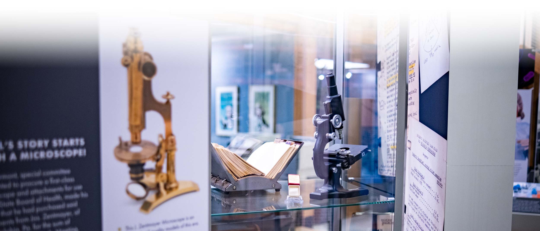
Check whether the black microscope measures more than 8.4 centimeters from side to side.
[A] Yes
[B] No
Answer:
A
Tell me how long the black microscope is, end to end.
[A] 32.1 centimeters
[B] 18.9 centimeters
Answer:
A
Give me the direct distance from the glass shelf @ (282,201) to the open book @ (258,159).
[A] 2.1 centimeters
[B] 15.9 centimeters
[C] 8.1 centimeters
[D] 4.2 centimeters
Answer:
B
